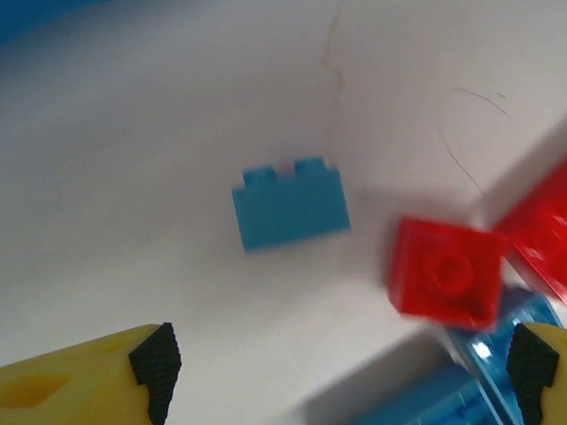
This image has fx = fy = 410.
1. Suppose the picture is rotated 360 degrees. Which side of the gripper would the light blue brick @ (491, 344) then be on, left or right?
right
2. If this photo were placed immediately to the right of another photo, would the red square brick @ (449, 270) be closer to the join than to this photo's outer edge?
no
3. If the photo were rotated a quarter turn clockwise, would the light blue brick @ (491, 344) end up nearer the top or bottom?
bottom
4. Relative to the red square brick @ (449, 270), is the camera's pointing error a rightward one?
no
